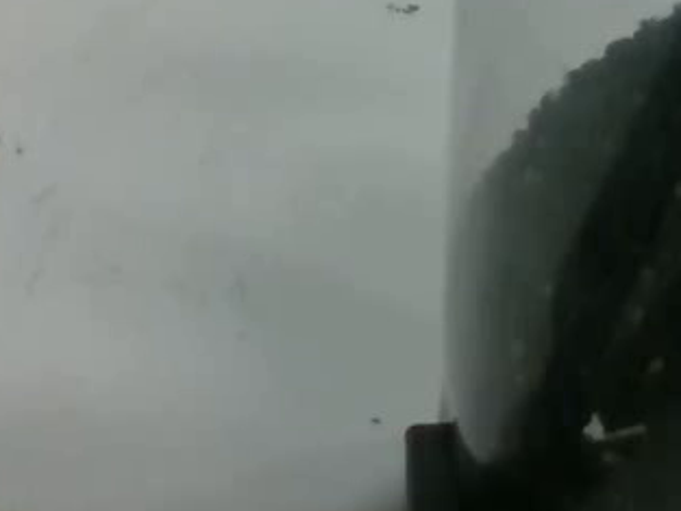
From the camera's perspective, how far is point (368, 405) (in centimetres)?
24.5

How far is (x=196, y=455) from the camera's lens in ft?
0.785

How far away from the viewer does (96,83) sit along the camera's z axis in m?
0.299

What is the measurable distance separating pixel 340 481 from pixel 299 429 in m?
0.013

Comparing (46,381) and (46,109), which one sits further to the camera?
(46,109)

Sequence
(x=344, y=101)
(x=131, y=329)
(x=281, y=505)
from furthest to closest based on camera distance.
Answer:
(x=344, y=101)
(x=131, y=329)
(x=281, y=505)

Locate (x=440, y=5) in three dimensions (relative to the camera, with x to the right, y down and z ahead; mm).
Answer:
(24, -60, 313)

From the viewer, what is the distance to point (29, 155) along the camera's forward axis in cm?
28.6

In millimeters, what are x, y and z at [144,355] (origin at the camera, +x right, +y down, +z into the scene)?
(-37, 19, 253)

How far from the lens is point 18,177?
0.282m

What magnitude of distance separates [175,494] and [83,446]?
20mm

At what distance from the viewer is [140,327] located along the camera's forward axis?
25.7 cm

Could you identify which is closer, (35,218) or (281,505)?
(281,505)

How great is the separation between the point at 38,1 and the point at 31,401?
0.112 meters

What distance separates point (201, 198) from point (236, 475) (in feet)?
0.217

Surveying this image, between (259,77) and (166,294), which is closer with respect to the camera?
(166,294)

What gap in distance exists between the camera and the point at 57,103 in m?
0.295

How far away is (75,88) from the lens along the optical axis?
0.298 meters

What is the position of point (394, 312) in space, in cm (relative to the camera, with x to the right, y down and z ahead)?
(1.1, 1.1, 25.8)

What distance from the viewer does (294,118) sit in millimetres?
291

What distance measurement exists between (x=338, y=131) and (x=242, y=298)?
4.9 centimetres

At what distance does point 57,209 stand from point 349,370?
0.238 ft

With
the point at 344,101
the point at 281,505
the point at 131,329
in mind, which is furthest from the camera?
the point at 344,101
